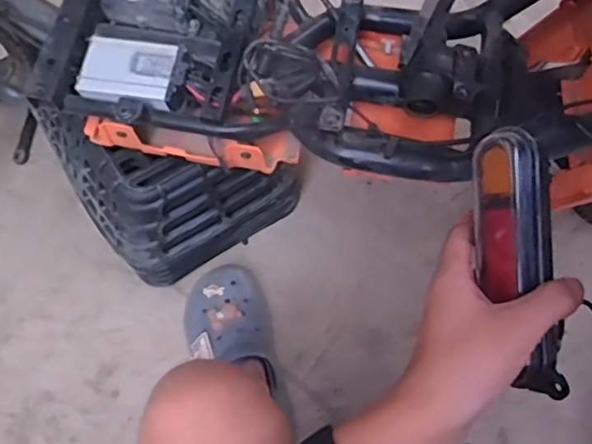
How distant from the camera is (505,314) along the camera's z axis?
31.6 cm

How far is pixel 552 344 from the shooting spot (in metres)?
0.340

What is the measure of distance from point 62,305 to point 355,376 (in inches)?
16.89

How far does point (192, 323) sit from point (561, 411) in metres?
0.513

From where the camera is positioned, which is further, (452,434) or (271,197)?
(271,197)

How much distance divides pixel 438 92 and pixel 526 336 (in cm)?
34.7

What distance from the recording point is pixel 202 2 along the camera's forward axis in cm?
67.8

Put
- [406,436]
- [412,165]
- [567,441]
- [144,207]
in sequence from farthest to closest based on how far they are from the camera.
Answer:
[567,441], [144,207], [412,165], [406,436]

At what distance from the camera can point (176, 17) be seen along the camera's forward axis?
67.1 centimetres

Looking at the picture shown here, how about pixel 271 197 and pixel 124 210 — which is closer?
pixel 124 210

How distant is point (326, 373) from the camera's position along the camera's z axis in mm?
812

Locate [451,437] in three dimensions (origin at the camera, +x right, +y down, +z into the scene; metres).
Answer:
(0.082, 0.113, 0.302)

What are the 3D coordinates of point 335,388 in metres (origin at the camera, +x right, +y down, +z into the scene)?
(0.055, 0.231, 0.808)

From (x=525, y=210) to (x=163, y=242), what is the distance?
496 mm

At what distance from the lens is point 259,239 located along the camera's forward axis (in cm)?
89.5

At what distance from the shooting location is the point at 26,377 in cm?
82.3

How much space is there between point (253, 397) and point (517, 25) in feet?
3.078

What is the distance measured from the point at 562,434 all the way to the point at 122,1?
30.21 inches

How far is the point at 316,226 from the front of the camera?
2.944 ft

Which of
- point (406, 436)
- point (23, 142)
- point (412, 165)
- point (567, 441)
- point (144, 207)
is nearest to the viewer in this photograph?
point (406, 436)

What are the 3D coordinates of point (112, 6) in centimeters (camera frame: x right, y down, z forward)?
(-20.6, -24.2, 67.2)

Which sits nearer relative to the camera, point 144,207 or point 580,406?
point 144,207

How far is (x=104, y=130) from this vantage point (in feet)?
2.174
